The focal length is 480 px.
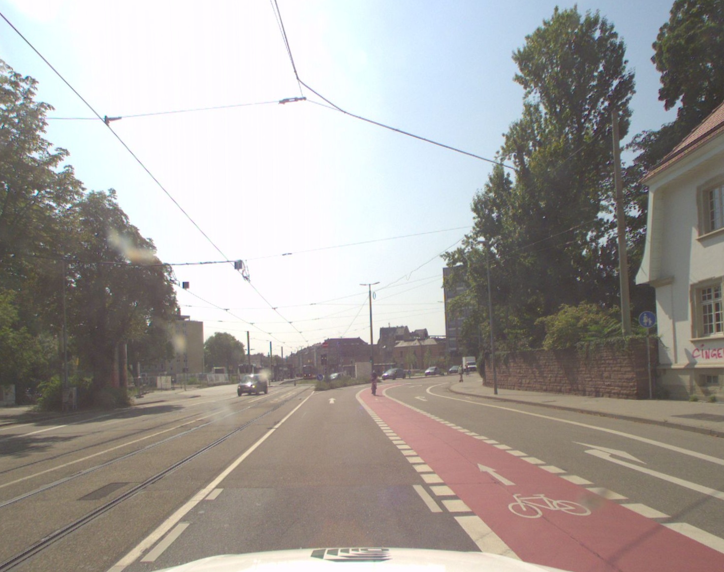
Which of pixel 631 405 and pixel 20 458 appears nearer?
pixel 20 458

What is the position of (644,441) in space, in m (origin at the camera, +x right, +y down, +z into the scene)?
(5.54, 3.04, 9.27)

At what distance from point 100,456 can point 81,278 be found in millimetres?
22818

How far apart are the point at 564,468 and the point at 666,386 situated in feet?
43.9

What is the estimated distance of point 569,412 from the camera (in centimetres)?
1609

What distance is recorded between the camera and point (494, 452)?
328 inches

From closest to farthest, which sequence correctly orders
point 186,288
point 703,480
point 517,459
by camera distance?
point 703,480 → point 517,459 → point 186,288

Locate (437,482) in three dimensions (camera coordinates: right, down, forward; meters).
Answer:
(1.00, 2.56, 6.04)

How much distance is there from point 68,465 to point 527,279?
2803cm

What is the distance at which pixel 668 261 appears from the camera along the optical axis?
17973 mm

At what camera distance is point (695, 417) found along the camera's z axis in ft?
39.8

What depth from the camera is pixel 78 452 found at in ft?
31.7

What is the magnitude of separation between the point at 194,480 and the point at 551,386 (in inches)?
874

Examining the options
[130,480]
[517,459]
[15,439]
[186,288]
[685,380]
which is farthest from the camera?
[186,288]

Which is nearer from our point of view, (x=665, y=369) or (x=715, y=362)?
(x=715, y=362)

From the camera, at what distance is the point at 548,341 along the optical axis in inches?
1072

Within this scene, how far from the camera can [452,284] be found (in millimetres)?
51236

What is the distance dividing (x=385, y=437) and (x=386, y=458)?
2702 millimetres

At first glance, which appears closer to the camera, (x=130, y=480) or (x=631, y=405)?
(x=130, y=480)

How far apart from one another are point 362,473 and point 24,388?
118 feet

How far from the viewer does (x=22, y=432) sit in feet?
48.5

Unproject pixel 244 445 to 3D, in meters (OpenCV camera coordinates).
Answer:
(-2.58, 3.43, 9.92)

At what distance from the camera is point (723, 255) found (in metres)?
15.5
